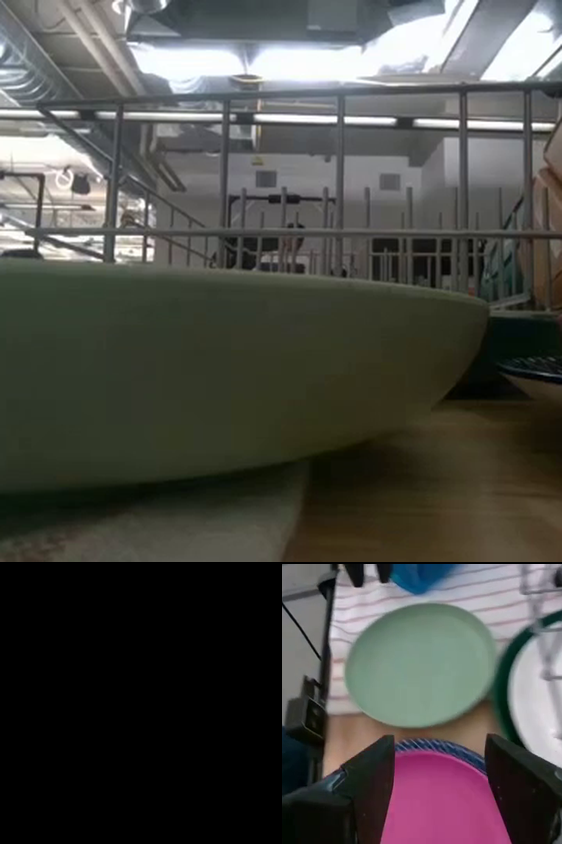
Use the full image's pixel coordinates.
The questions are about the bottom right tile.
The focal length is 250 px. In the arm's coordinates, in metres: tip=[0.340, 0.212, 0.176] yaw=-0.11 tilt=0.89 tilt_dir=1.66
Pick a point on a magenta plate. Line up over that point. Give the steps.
Magenta plate: pixel (439, 801)
Where the gripper would land: (468, 800)
Error right in the picture: about -0.029 m
Error up in the picture: about 0.001 m
Picture right, in the arm's axes = (cos(yaw), sin(yaw)) = (cos(-0.11), sin(-0.11)) = (0.994, -0.110)
Picture up, in the arm's axes = (-sin(yaw), cos(yaw)) = (0.110, 0.994)
Move = error right * picture right + error up * picture up = -0.029 * (0.994, -0.110) + 0.001 * (0.110, 0.994) = (-0.029, 0.004) m
Goal = tip + move = (0.340, 0.212) + (-0.029, 0.004) = (0.311, 0.216) m
Length of the move = sqrt((-0.029)^2 + 0.004^2) = 0.029 m
Lined up to begin with (within 0.02 m)? 0.029 >= 0.02, so no
